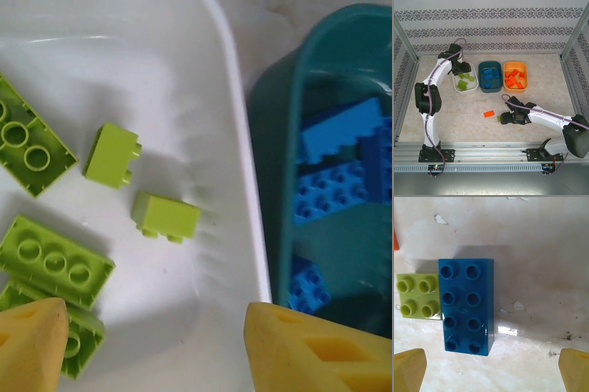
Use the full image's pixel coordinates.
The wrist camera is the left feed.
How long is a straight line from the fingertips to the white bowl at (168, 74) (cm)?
14.9 cm
